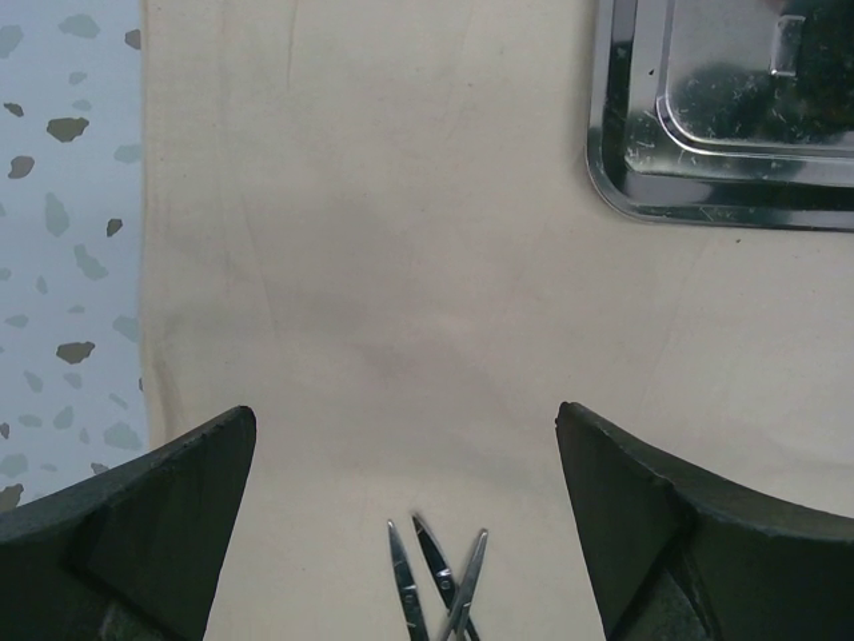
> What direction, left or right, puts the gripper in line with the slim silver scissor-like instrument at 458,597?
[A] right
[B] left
[A]
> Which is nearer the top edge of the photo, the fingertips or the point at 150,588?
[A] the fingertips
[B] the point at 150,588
[A]
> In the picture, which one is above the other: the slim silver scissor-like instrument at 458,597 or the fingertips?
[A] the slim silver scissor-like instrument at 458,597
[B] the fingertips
[B]
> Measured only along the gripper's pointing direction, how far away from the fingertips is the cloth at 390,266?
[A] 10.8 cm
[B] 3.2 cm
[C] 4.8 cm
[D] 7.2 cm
[A]
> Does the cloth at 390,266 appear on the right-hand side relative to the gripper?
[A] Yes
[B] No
[B]
